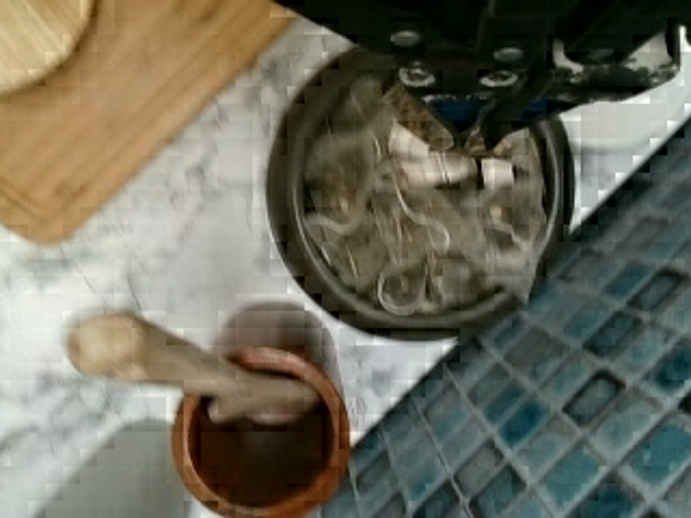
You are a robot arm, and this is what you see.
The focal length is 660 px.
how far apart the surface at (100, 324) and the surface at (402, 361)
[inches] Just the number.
13
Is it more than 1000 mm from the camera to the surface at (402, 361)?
no
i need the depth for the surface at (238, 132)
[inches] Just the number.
18
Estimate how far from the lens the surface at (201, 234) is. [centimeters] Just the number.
47
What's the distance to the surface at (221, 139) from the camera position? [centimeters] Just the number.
46
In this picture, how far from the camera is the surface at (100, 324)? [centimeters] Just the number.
17
